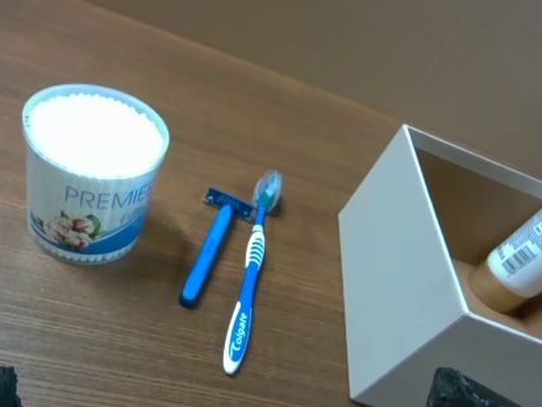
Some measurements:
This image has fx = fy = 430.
**Which edge of the image, right or left, is the gripper closer to than the round white-lidded jar is?**
right

**Shifting the gripper to the camera's right: is that moving closer to the round white-lidded jar?**
no

